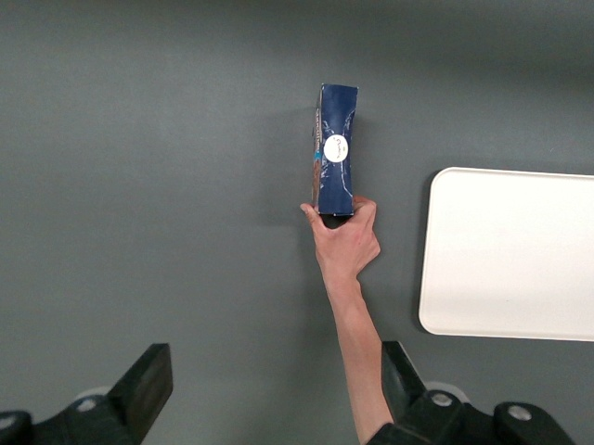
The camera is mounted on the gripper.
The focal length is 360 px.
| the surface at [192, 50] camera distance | 19.7in |
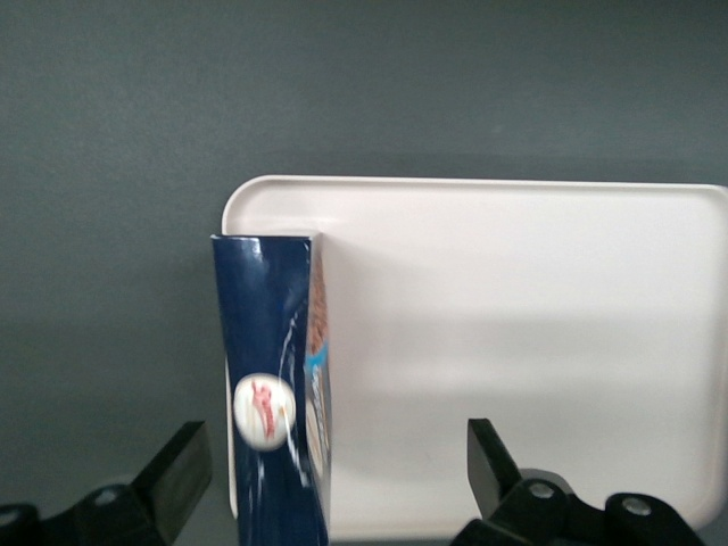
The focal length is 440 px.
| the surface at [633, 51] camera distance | 11.0in |
